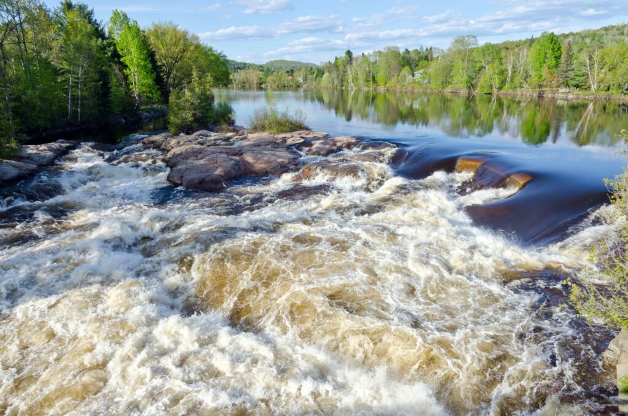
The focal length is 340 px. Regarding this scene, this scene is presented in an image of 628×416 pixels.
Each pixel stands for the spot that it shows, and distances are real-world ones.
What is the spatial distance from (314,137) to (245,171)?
33.7 feet

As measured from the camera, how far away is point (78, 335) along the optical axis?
743 cm

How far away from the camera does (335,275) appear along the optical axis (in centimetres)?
950

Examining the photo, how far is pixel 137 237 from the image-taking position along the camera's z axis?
12.3m

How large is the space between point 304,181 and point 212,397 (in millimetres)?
13568

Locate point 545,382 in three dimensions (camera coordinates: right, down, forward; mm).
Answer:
(4214, 3176, 6238)

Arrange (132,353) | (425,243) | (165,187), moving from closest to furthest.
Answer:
(132,353) < (425,243) < (165,187)

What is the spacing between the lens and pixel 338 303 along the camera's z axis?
27.6 feet

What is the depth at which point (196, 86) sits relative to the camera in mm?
33906

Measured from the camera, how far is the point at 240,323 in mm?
8102

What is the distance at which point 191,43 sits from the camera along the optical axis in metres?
51.0

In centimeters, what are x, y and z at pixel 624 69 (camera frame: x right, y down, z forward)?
(5277, -2349, 5822)

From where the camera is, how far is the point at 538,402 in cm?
592

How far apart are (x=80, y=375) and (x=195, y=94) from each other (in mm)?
30645

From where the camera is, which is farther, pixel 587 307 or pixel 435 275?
pixel 435 275

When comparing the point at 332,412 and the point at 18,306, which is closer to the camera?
the point at 332,412

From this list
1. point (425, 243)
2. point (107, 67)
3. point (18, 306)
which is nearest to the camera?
point (18, 306)

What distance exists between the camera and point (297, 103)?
6850 cm

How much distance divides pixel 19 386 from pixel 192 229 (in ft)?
22.2

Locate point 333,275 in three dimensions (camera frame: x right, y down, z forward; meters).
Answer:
(0.54, 1.86, 9.50)

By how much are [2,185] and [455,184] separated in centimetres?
2287

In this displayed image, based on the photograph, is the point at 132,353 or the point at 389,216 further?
the point at 389,216

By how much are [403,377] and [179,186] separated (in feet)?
50.6
